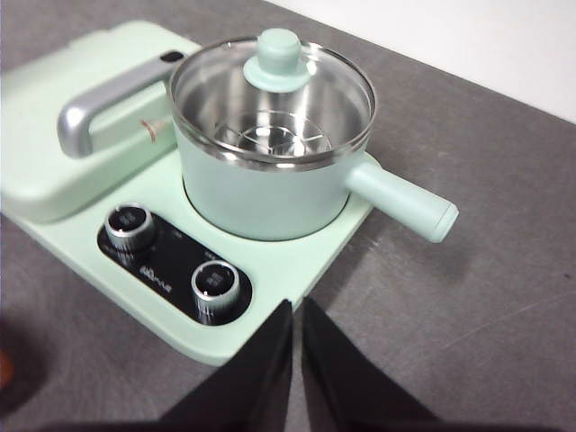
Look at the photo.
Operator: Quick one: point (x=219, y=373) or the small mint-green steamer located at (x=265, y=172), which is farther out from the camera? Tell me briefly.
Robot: I'd go with the small mint-green steamer located at (x=265, y=172).
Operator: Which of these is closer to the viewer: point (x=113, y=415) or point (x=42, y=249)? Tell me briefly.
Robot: Point (x=113, y=415).
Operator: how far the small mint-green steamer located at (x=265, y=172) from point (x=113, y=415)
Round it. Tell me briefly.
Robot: About 20 cm apart.
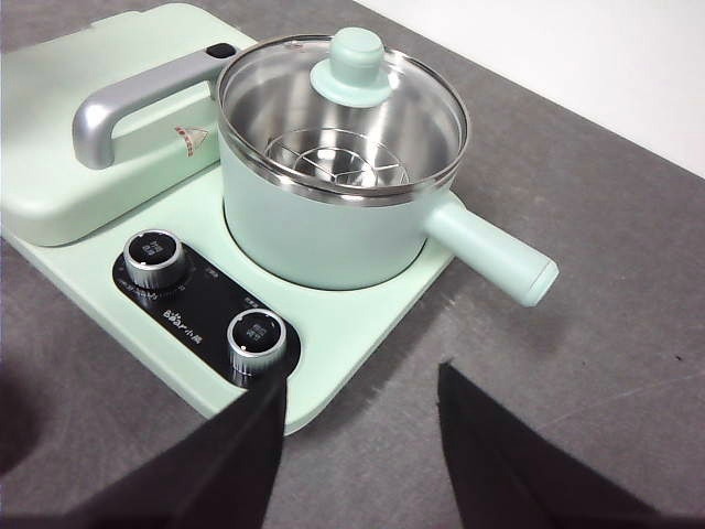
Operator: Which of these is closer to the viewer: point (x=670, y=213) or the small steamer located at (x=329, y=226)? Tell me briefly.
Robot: The small steamer located at (x=329, y=226).
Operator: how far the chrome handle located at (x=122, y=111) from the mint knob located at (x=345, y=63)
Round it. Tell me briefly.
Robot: About 14 cm apart.
